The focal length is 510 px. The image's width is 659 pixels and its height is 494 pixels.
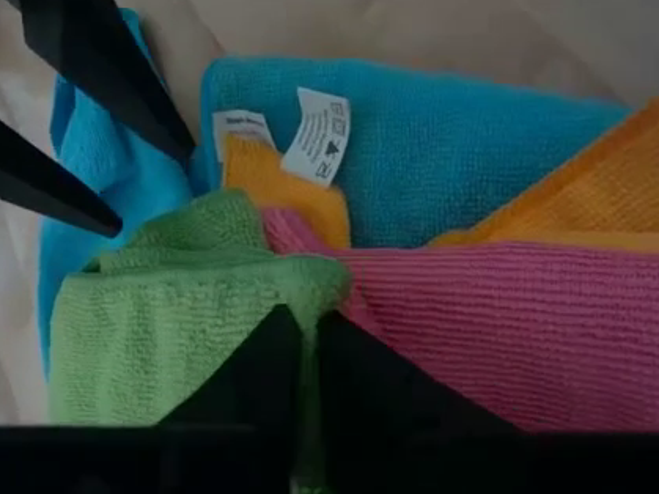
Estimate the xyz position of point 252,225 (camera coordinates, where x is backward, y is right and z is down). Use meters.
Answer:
(-0.153, -0.024, -0.006)

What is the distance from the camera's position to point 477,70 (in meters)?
0.18

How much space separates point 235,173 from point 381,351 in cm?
13.3

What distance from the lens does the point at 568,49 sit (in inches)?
6.37

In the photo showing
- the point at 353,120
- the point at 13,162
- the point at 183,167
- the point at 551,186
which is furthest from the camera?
the point at 183,167

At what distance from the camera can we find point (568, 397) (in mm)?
114

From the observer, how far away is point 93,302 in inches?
5.85

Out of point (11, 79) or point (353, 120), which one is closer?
point (353, 120)

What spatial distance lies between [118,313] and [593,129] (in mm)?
138

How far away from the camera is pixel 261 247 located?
0.488ft

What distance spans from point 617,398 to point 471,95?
0.09m

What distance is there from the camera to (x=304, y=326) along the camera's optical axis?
9.8 centimetres

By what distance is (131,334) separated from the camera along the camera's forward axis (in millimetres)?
137

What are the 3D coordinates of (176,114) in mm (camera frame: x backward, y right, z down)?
(-146, -45, -39)

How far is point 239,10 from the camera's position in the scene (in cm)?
23.4

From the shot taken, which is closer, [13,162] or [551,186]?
[13,162]

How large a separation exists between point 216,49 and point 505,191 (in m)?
0.16

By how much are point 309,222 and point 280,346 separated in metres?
0.10

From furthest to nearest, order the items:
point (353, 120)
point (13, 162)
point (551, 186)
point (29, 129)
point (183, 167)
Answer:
point (29, 129)
point (183, 167)
point (353, 120)
point (551, 186)
point (13, 162)

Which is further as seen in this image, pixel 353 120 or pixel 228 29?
pixel 228 29

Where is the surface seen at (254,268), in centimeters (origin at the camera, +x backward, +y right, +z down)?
(-11.8, -1.8, 0.5)

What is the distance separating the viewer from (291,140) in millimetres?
186

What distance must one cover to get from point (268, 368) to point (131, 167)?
18.8 centimetres
